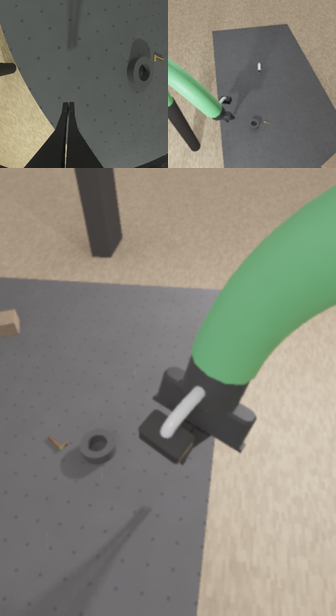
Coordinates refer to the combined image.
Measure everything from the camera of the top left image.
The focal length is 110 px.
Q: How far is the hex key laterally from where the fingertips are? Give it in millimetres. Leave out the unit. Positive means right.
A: 188
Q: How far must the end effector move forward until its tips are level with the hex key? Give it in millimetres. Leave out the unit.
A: 82
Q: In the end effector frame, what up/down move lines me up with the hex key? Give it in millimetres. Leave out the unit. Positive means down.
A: -50
